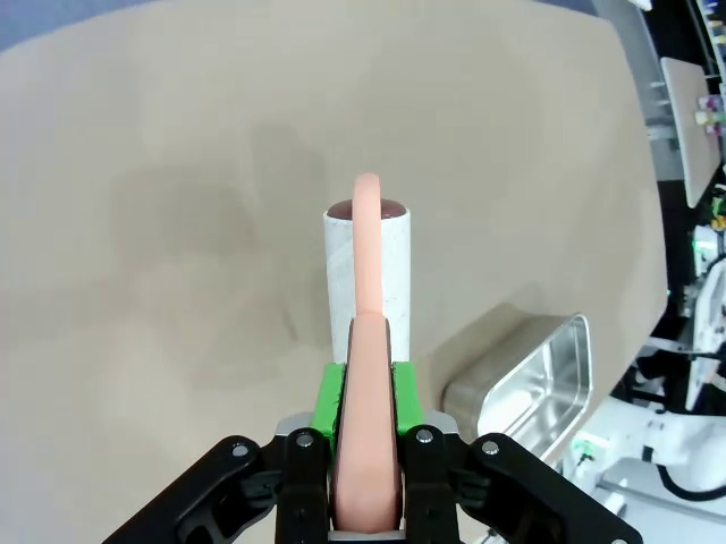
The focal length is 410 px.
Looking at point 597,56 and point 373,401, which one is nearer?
point 373,401

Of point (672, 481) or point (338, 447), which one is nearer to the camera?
point (338, 447)

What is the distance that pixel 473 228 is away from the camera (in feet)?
1.200

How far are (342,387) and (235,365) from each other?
0.146 m

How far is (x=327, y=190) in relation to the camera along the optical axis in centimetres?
28.7

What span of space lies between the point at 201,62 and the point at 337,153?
117mm

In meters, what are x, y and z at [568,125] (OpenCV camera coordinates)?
(0.266, -0.197, 0.458)

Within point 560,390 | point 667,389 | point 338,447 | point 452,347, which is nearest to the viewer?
point 338,447

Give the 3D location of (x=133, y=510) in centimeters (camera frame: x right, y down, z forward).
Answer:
(-15.4, 15.7, 21.7)

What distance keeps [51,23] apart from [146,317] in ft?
0.722

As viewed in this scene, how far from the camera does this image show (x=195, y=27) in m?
0.227

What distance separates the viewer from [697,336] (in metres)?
1.326

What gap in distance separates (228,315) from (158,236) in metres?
0.067

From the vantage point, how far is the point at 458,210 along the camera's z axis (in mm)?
356

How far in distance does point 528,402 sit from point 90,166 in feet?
1.542

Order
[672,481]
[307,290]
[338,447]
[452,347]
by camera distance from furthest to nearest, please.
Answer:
[672,481] → [452,347] → [307,290] → [338,447]

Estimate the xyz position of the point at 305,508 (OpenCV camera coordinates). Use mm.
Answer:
(-13, 52, 83)

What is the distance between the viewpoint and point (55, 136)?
0.188m

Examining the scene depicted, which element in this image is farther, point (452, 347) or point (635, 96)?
point (635, 96)

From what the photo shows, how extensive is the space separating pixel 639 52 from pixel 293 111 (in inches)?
167.53

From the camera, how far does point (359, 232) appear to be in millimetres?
166

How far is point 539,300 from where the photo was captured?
43.0 cm

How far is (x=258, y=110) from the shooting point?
25.7 centimetres
